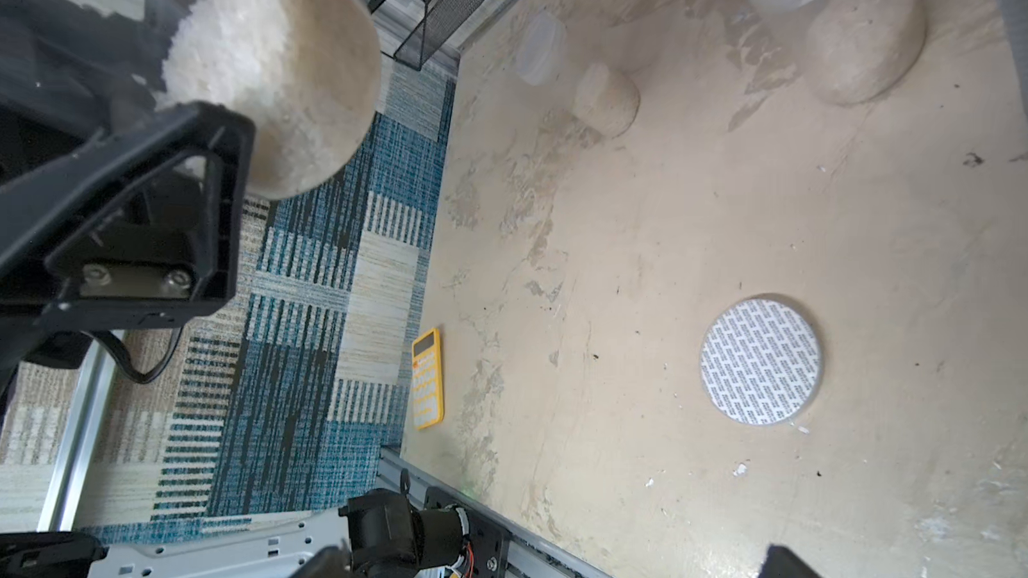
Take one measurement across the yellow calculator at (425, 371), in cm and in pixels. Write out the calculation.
Physical size ≈ 14.0 cm
Opposite edges: (423, 334), (428, 426)
Size in the image = √((428 − 423)² + (426 − 334)²) = 92 px
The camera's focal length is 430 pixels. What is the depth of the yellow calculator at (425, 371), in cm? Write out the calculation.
Distance = focal length × physical size ÷ size in the image = 430 × 14.0 ÷ 92 = 65.4 cm
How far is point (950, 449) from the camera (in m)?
0.235
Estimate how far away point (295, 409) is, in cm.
72.3
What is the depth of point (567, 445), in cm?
44.6
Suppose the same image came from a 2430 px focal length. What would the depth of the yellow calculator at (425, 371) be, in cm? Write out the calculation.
Distance = focal length × physical size ÷ size in the image = 2430 × 14.0 ÷ 92 = 369.8 cm
